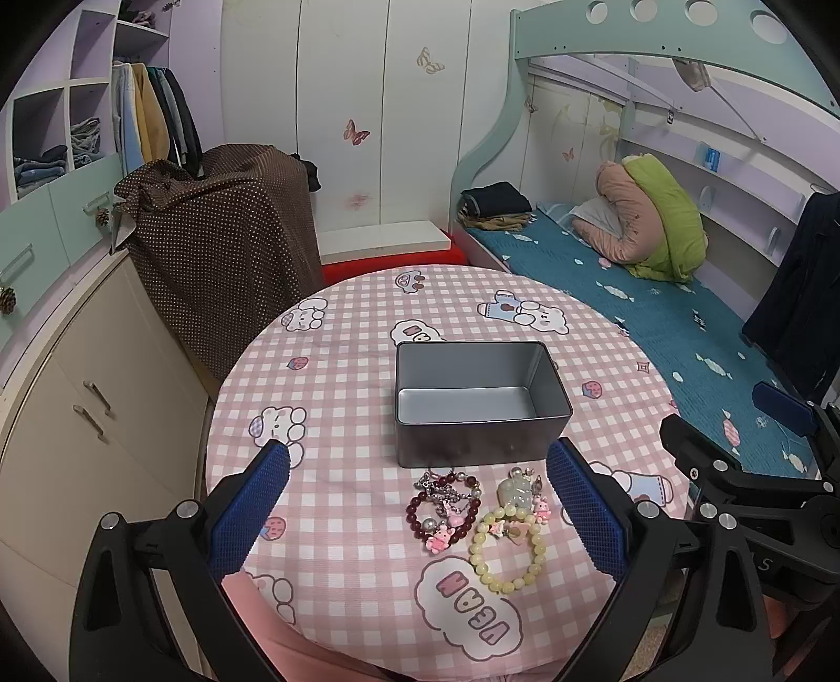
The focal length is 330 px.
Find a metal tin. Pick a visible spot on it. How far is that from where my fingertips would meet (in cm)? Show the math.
Where the fingertips would meet: pixel (421, 436), depth ≈ 13.1 cm
Metal tin: pixel (471, 403), depth ≈ 33.4 cm
Forward = object depth - fingertip depth = 33.4 - 13.1 = 20.3 cm
Right of the fingertips ≈ 5.1 cm
Down from the fingertips ≈ 1.9 cm
Total distance = √(forward² + right² + down²) = √(20.3² + 5.1² + 1.9²) = 21.0 cm
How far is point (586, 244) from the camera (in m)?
1.453
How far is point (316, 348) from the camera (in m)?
0.395
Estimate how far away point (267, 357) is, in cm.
37.9
